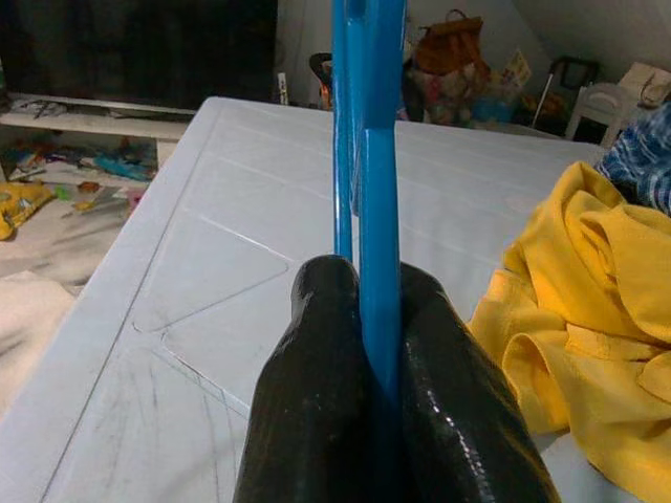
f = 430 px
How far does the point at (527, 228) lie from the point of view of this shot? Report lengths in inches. I'd say 11.8 in.
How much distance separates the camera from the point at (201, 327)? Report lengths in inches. 8.9 in.
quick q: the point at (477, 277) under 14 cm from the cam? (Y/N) N
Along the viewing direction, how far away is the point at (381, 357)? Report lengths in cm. About 6.4 cm.
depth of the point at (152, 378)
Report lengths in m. Roughly 0.191 m.
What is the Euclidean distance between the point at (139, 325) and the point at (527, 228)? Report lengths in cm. About 25.7 cm, straight-line.
